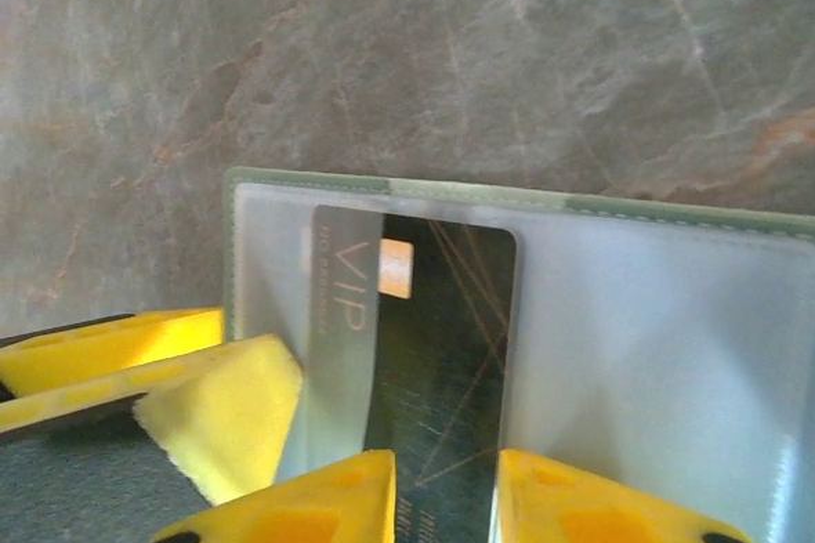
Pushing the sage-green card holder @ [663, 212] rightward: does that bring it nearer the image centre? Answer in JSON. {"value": "no"}
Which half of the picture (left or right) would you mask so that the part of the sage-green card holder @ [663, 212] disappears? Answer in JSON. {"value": "right"}
